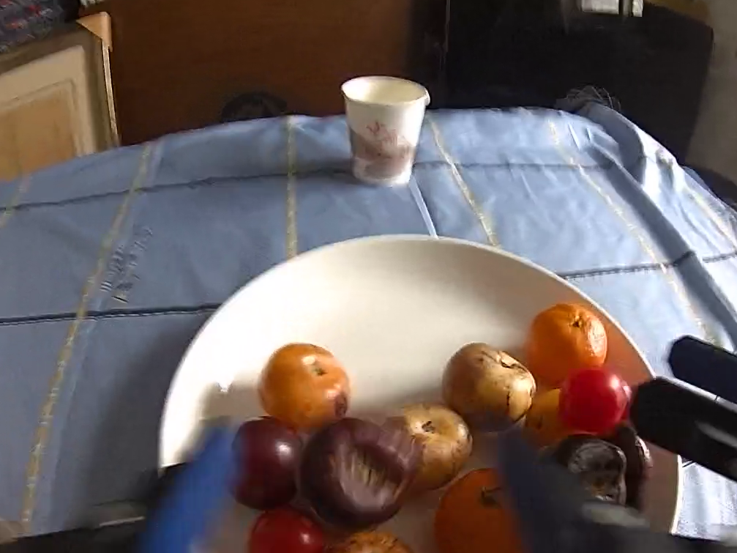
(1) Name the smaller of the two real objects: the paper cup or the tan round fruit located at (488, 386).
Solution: tan round fruit
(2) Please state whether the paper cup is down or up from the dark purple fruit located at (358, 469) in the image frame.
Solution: up
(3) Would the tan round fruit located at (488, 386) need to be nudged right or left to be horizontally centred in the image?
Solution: left
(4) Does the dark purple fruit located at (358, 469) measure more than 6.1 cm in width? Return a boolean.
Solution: false
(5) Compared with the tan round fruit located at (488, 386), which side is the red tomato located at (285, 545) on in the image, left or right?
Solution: left
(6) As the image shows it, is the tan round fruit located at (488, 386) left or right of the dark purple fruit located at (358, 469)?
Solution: right
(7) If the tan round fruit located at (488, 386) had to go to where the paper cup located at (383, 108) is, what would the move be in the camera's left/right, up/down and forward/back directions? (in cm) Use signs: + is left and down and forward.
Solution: 4.1, -19.6, 13.6
